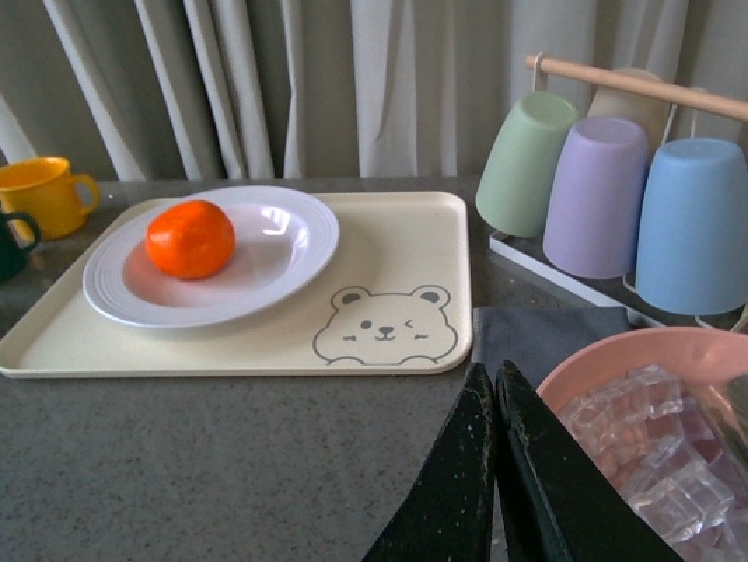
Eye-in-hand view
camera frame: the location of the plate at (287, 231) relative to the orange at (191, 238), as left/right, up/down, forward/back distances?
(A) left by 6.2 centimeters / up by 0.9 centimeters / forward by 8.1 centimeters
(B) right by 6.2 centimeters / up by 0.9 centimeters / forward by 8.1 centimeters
(B) right by 6.2 centimeters / up by 0.9 centimeters / forward by 8.1 centimeters
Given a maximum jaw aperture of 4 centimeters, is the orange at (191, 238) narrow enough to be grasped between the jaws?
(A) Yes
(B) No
(B) No
